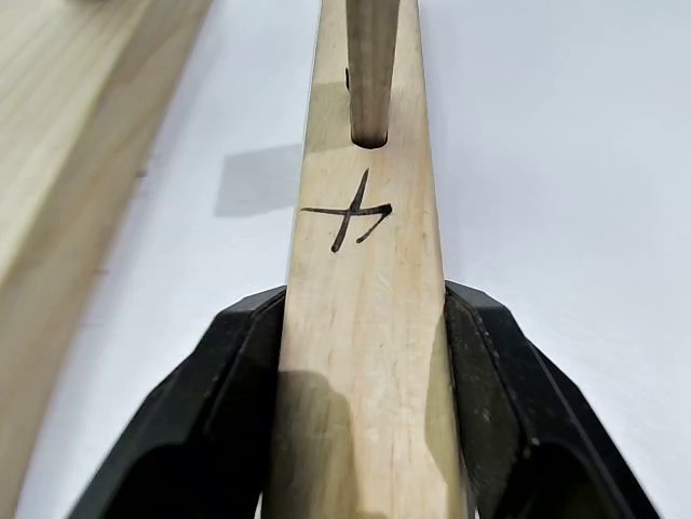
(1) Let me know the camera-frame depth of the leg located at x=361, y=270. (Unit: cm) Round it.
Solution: about 9 centimetres
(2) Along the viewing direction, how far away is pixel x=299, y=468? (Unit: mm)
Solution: about 69 millimetres
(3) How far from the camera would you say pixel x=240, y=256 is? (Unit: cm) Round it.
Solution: about 12 centimetres
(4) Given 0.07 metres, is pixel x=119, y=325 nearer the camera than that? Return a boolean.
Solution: false
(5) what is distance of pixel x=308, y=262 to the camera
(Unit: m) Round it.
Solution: about 0.09 metres
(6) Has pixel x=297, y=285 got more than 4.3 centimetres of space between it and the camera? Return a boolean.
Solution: true
